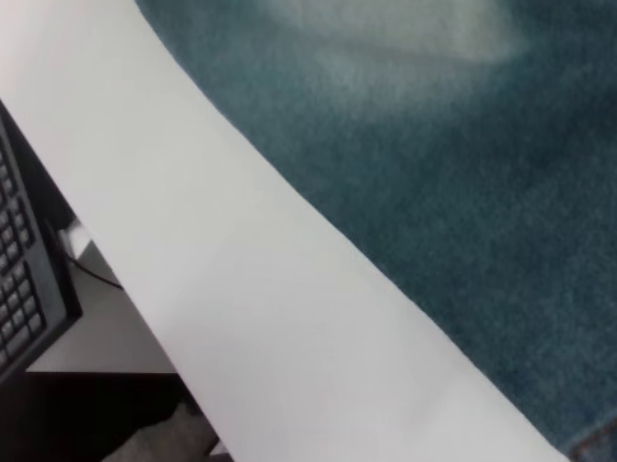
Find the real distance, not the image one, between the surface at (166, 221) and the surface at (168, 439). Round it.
0.62 m
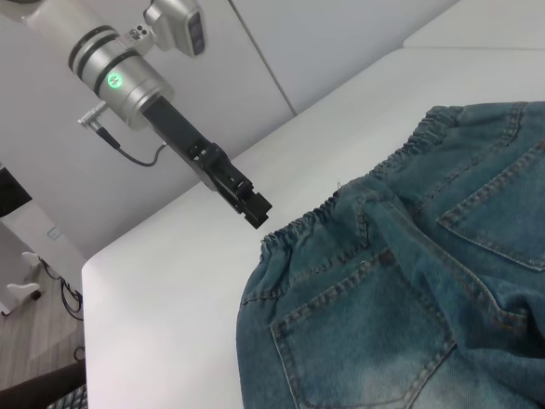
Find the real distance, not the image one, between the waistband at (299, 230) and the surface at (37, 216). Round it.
1.51 m
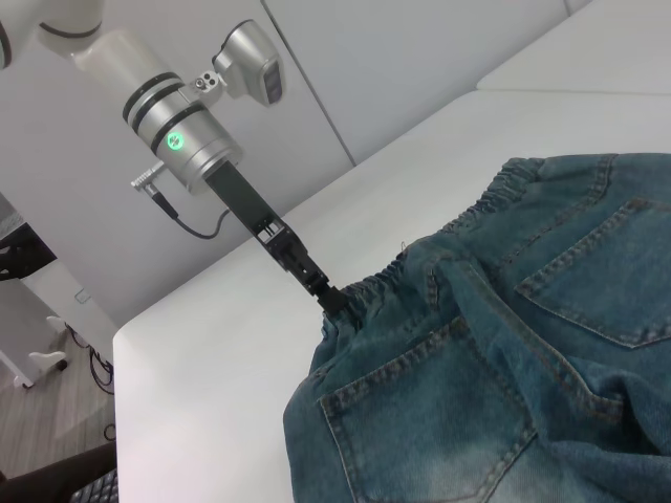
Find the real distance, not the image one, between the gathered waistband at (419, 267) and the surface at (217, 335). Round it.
0.27 m
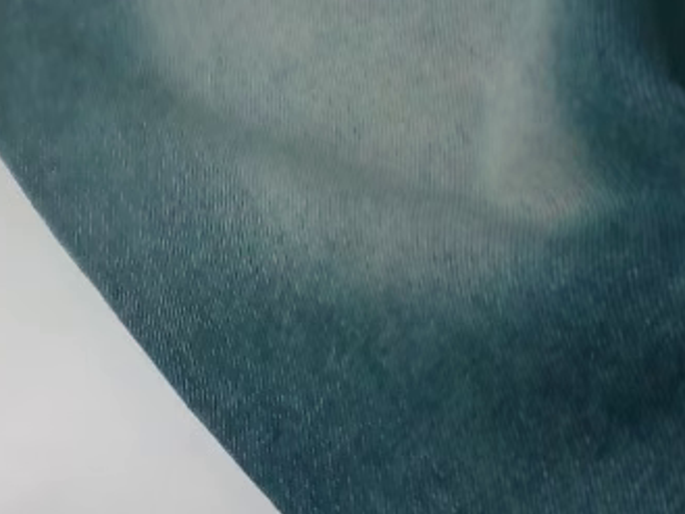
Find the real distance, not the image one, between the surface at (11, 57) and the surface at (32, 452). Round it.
0.10 m
